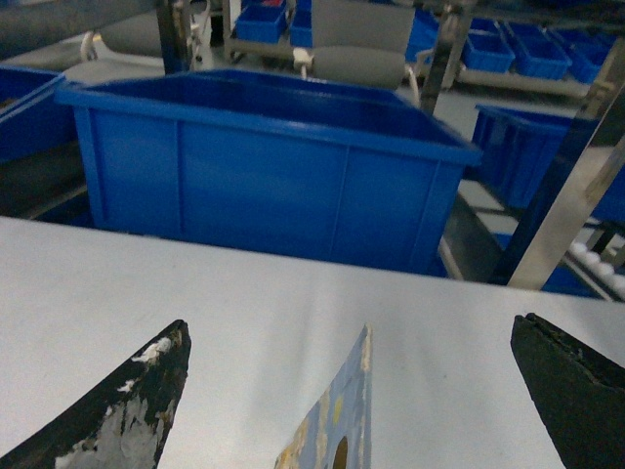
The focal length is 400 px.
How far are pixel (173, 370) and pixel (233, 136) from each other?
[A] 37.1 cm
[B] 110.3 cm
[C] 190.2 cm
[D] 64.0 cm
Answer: [A]
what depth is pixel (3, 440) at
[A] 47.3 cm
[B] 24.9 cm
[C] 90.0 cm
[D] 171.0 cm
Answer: [B]
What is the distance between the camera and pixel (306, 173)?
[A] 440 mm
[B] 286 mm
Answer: [A]
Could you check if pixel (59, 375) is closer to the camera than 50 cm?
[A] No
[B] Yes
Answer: [B]
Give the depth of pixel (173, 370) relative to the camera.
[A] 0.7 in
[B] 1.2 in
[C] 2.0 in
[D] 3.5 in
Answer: [D]
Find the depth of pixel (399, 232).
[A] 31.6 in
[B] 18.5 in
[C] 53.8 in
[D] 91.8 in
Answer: [B]
